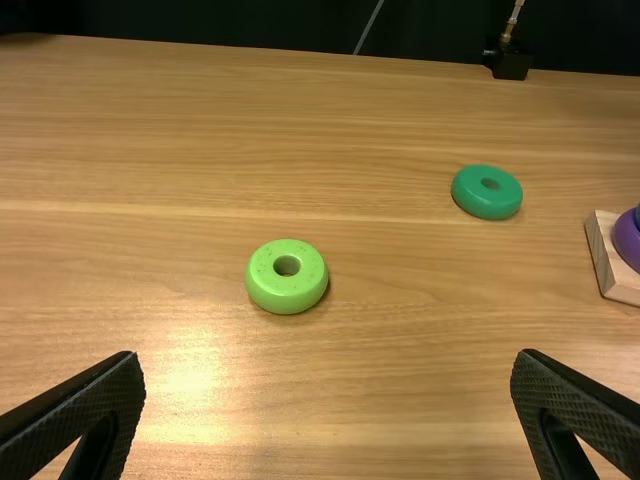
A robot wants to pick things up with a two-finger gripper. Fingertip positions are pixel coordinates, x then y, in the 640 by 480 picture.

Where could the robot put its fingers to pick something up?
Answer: [[440, 181], [529, 215]]

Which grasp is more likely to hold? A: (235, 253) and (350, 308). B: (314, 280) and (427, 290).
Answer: A

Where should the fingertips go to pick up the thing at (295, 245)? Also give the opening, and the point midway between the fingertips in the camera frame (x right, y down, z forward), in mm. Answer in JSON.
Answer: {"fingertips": [[230, 282], [342, 283]], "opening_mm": 72, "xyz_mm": [-23, 29, 253]}

